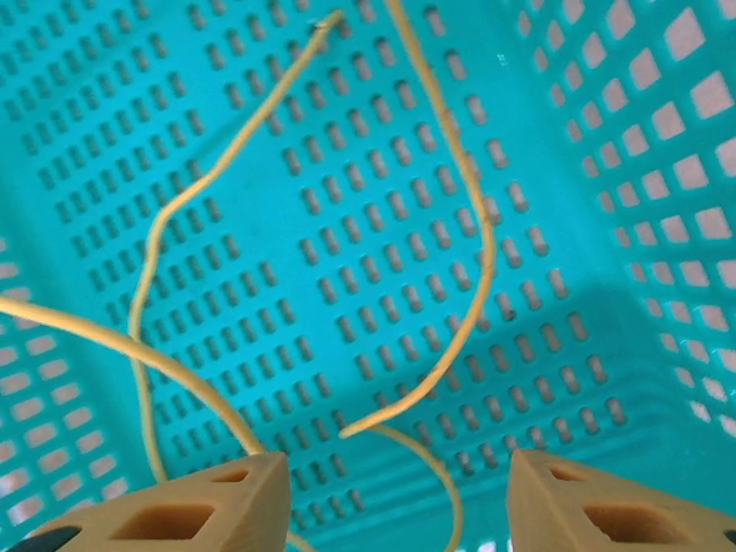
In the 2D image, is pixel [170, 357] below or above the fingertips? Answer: above
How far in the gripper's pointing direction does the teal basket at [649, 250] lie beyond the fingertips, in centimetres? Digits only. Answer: 4.9
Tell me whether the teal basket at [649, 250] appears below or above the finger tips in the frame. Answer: above
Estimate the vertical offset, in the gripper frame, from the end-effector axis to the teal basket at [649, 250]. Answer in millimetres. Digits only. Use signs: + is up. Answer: +27
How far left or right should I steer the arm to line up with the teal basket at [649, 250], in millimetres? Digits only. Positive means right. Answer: +63
